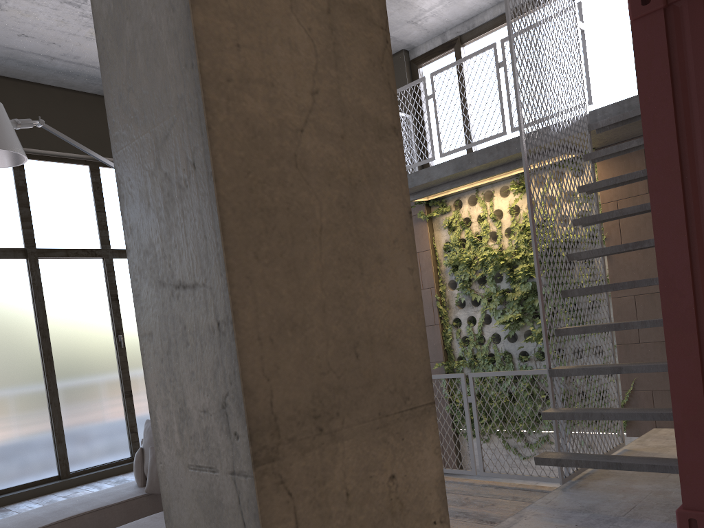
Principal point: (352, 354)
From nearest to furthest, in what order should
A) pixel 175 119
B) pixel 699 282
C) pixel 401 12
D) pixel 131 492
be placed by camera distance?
pixel 175 119 < pixel 699 282 < pixel 131 492 < pixel 401 12

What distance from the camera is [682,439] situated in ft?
10.8

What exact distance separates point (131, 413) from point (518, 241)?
5625 millimetres

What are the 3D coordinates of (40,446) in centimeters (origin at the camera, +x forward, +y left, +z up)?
(756, 391, -115)

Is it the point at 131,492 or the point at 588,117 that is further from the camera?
the point at 588,117

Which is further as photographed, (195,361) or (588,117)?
(588,117)

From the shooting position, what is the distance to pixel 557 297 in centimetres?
480

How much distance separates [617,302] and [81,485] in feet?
22.2

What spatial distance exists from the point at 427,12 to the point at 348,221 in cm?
706

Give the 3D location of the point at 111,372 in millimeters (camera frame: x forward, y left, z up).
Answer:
(8267, 3304, -239)

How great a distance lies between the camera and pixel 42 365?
25.0ft

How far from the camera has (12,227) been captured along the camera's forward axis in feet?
24.6

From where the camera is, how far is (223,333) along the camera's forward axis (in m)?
1.02

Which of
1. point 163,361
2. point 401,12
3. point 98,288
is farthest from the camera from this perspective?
point 98,288

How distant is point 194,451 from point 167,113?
612 mm

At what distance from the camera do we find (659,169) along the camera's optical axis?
3210mm

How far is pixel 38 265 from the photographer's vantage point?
761 cm

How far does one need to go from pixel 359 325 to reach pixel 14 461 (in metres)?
7.51

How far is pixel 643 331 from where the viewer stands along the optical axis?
20.6ft

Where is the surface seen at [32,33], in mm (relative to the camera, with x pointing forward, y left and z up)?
(6488, 3437, 3460)

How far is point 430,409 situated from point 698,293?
2.48 meters

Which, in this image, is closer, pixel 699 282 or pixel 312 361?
pixel 312 361

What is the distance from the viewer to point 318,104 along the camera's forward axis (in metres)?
1.18
